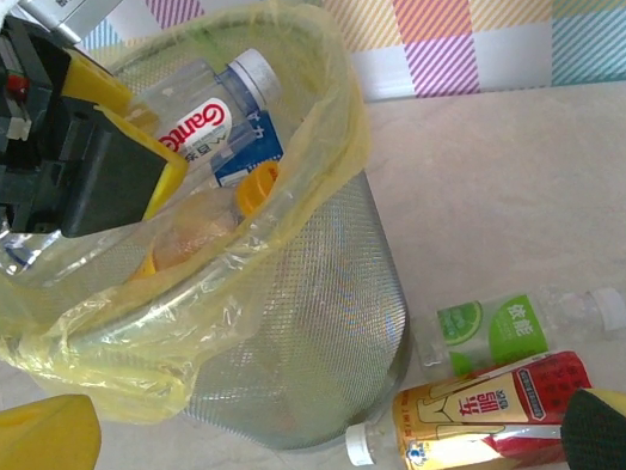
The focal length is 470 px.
**Question:** How much farther than the bin at (305, 310) is the table at (544, 190) from the camera? Use inches. No need to be exact.
**Answer:** Around 9 in

**Question:** Measured from the camera, is the surface at (578, 183) farther than the green-labelled bottle at (508, 329)?
**Answer:** Yes

**Question:** How far from the camera would you say the red-and-gold bottle at (495, 413) is? Use inches. No need to be exact.
**Answer:** Around 12 in

**Question:** How far would I have to move to get from the table at (544, 190) to the green-labelled bottle at (508, 329) in a straight line? Use inches. No need to be exact.
**Answer:** Around 8 in

**Question:** Need to know if the surface at (333, 177) is further from the camera than the surface at (37, 255).
**Answer:** No

**Question:** From the viewpoint of this shot, is the surface at (482, 142) under 50 in away?
**Answer:** Yes

**Question:** What's farther from the viewpoint: the surface at (86, 152) or the surface at (411, 40)?
**Answer:** The surface at (411, 40)

**Question:** What's the z-distance of the surface at (534, 65) from the camera? Use inches. No need to be exact.
**Answer:** Around 23 in

